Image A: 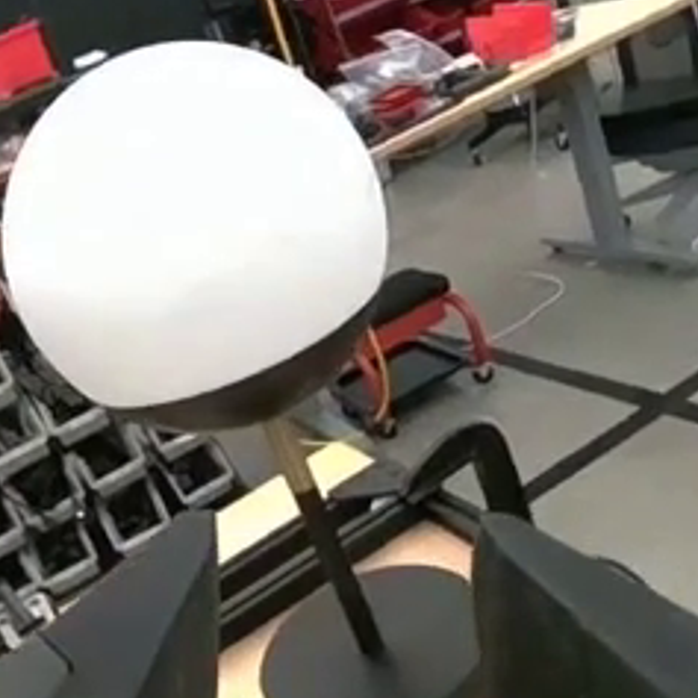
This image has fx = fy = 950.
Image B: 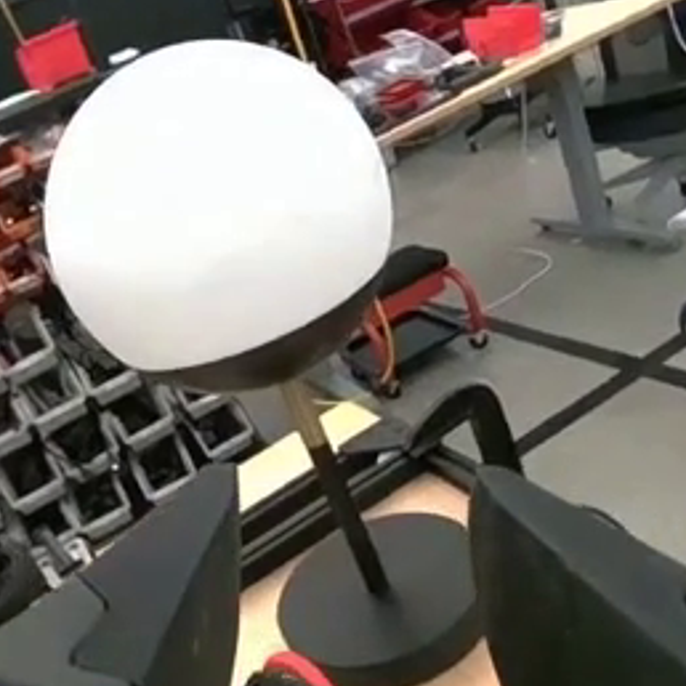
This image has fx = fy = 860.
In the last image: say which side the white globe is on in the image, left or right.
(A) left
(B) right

A

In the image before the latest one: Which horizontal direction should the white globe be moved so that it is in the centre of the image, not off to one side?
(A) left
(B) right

B

